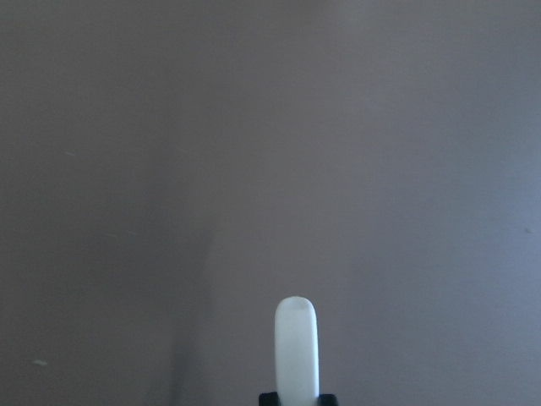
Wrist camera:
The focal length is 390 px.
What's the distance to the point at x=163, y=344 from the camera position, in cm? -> 20.8 centimeters.
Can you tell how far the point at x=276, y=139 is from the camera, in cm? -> 25.5 centimeters.
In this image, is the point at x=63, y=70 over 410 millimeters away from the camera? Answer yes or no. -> No.
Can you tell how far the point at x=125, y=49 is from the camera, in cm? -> 24.1 centimeters.
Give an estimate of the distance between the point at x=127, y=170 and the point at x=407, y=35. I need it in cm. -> 23.5 centimeters.
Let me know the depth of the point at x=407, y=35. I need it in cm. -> 30.7 centimeters.
